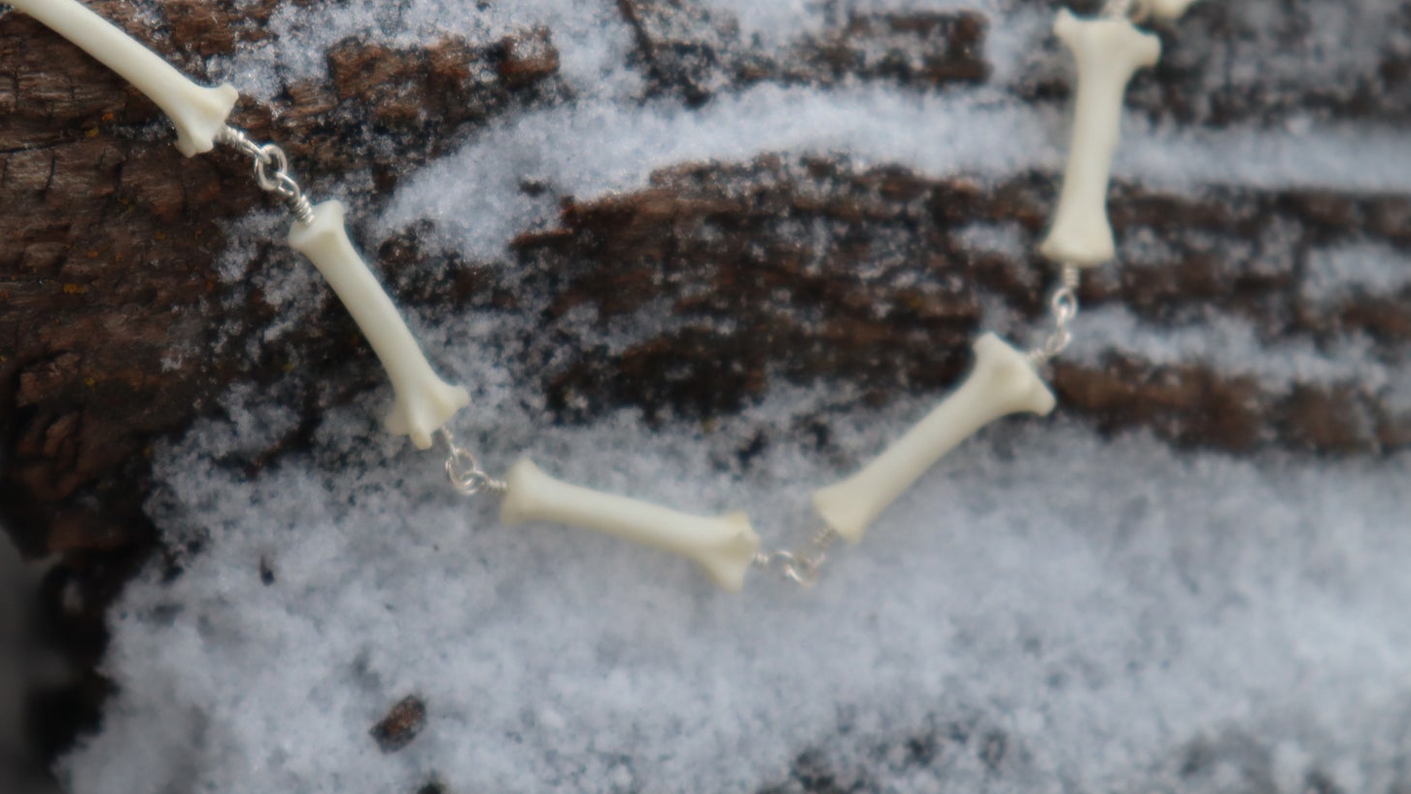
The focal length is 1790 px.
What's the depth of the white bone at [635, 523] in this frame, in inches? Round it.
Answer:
It's roughly 6 in from the lens.
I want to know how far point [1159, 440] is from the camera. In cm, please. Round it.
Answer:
Looks like 16 cm.
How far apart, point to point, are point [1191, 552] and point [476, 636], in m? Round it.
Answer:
My estimate is 0.06 m.
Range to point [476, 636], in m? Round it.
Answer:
Estimated at 0.15 m.
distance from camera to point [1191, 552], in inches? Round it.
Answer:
Maybe 6 in.
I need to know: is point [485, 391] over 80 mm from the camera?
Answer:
Yes.
